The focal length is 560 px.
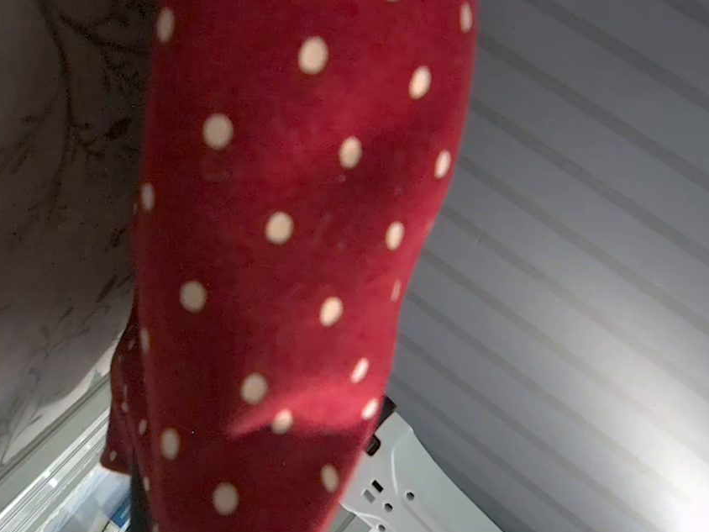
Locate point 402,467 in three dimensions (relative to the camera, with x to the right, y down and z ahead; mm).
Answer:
(30, 138, 445)

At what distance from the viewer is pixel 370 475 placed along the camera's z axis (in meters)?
0.436

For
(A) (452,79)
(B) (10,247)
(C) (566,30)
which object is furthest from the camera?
(C) (566,30)

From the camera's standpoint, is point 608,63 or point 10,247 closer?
point 10,247

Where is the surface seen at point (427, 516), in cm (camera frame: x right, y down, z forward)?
(4.5, 16.3, 43.0)

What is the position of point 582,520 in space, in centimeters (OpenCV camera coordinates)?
(26.8, 29.1, 80.1)

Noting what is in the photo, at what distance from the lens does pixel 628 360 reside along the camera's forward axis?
0.718m

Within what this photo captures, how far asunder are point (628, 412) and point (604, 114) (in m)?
0.319

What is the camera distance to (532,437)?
0.777 meters

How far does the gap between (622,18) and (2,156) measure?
648 millimetres

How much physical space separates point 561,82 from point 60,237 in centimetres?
61.2

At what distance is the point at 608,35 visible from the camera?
24.24 inches

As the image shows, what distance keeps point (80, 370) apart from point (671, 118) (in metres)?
0.619

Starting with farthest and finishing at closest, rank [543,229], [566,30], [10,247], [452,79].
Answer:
1. [543,229]
2. [566,30]
3. [10,247]
4. [452,79]

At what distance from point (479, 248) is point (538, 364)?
14.8cm

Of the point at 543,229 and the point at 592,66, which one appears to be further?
the point at 543,229

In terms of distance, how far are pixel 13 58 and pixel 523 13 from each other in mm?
632

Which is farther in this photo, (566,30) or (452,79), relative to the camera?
(566,30)

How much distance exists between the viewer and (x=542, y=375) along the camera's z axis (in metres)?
0.748

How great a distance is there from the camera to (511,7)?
2.043ft

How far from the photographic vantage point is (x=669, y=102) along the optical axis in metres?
0.625

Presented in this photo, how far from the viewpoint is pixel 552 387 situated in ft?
2.457

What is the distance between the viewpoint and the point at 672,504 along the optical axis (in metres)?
0.765
